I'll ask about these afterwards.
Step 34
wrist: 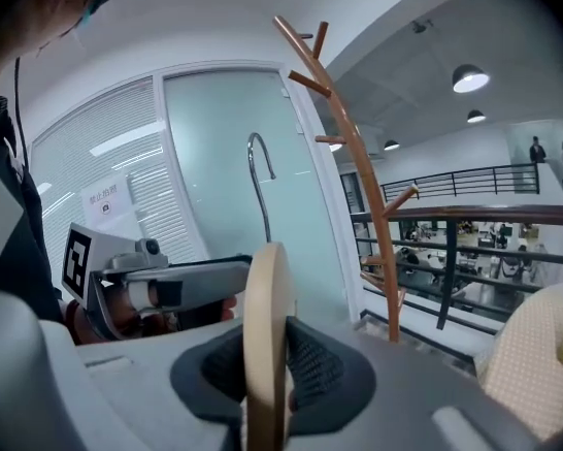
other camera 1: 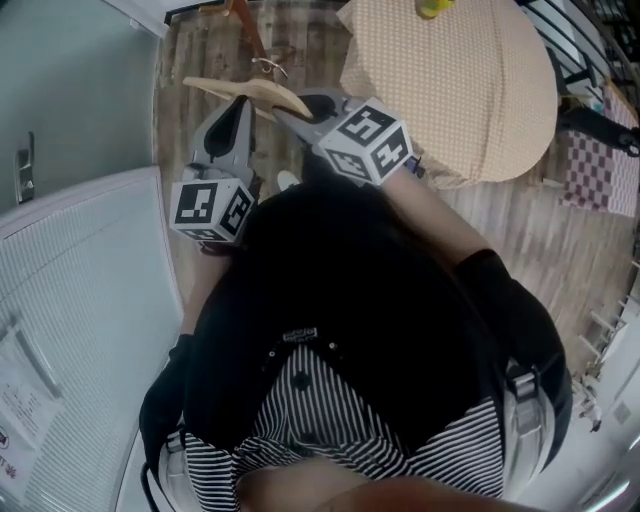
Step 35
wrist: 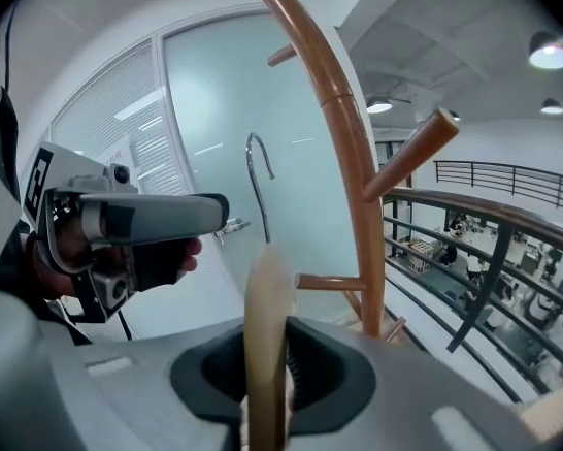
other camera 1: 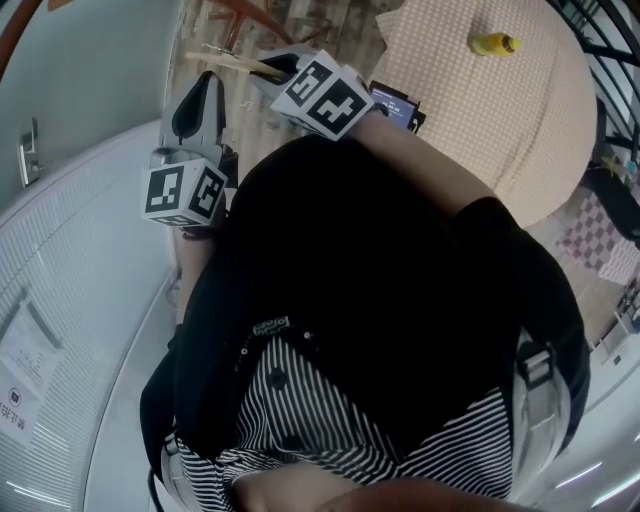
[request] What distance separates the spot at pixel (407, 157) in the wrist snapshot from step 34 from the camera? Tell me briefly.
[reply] About 203.1 inches.
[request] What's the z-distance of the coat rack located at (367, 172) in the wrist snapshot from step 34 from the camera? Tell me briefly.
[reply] I'd estimate 11.4 inches.
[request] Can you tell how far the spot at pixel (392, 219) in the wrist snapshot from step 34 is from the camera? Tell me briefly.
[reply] Looks like 40.9 inches.
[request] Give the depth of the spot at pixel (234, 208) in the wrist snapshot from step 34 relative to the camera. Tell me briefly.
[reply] Maybe 36.5 inches.
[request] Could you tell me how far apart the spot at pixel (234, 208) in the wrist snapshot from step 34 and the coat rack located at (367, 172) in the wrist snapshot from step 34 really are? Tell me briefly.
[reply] Around 30.9 inches.
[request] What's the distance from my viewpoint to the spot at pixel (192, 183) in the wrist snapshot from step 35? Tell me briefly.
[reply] Close to 30.6 inches.
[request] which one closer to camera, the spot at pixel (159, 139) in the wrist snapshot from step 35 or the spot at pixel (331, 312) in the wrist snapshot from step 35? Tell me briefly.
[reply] The spot at pixel (159, 139) in the wrist snapshot from step 35 is in front.
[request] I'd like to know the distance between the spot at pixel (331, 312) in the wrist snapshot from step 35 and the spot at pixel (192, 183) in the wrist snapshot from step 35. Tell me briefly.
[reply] It's about 56.5 inches.
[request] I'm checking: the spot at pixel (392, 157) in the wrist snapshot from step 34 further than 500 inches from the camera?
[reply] No
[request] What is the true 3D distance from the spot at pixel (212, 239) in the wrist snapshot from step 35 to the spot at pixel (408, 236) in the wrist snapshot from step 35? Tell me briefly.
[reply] About 287.9 inches apart.
